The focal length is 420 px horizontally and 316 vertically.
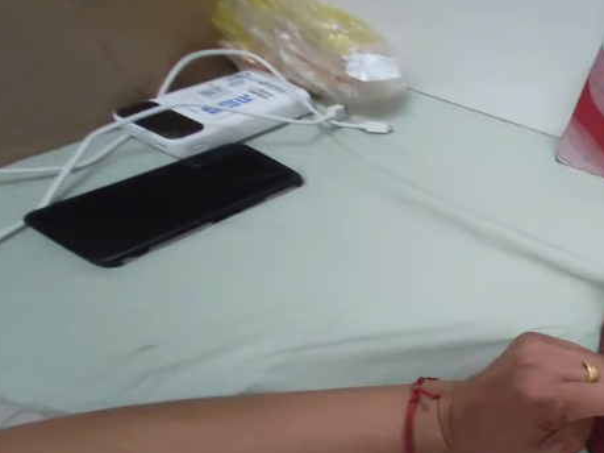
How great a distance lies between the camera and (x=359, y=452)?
213 mm

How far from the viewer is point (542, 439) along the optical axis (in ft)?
0.511

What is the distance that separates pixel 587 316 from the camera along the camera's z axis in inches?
10.97

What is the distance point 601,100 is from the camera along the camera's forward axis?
350 mm

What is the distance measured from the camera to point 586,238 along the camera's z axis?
0.354 meters

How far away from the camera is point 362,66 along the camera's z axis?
449 millimetres

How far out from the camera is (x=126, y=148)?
503 millimetres

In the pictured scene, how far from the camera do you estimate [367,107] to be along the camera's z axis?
0.515 metres

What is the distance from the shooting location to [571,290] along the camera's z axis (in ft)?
0.977
